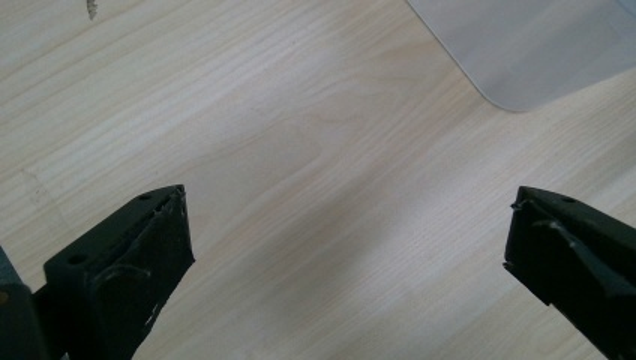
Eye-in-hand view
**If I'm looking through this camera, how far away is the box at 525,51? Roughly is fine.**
20 centimetres.

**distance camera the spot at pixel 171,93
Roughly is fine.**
19 centimetres.

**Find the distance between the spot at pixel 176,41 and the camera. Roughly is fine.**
19 centimetres.

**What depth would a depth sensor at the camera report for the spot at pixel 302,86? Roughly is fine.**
19 centimetres.

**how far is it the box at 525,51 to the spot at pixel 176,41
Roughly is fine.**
21 centimetres.

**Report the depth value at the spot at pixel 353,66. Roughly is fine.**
19 centimetres.

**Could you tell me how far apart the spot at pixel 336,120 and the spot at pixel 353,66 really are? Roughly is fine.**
3 centimetres.

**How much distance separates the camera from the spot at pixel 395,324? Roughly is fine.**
18 centimetres.

